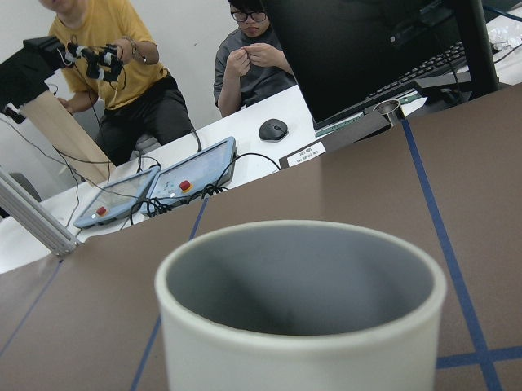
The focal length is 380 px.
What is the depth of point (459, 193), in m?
0.452
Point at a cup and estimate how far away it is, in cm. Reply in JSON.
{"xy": [283, 305], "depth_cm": 15.8}
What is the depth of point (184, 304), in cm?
13.2
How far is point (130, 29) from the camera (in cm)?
170.6
